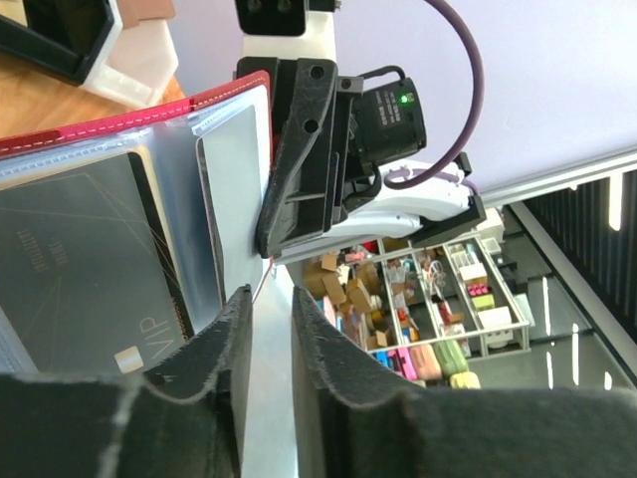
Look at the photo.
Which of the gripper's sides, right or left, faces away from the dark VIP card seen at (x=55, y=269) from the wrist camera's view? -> Right.
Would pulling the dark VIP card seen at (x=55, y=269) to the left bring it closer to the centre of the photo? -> No.
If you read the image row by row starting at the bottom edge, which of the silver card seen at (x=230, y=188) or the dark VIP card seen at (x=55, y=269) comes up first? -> The dark VIP card.
